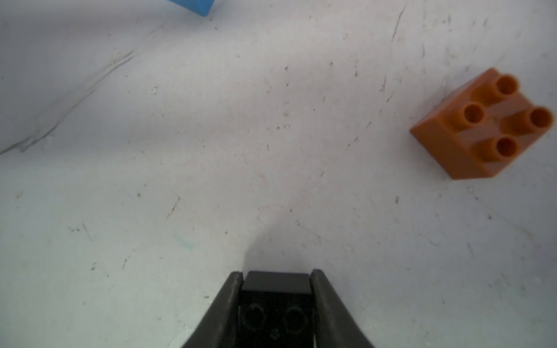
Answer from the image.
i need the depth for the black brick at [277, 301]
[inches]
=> 3.1in.
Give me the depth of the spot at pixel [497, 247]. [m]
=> 0.092m.
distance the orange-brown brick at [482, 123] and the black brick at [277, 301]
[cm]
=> 10.6cm.
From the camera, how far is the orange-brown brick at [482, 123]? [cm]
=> 7.8cm.
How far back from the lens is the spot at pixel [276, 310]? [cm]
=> 7.9cm.
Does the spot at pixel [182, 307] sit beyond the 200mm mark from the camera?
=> No.
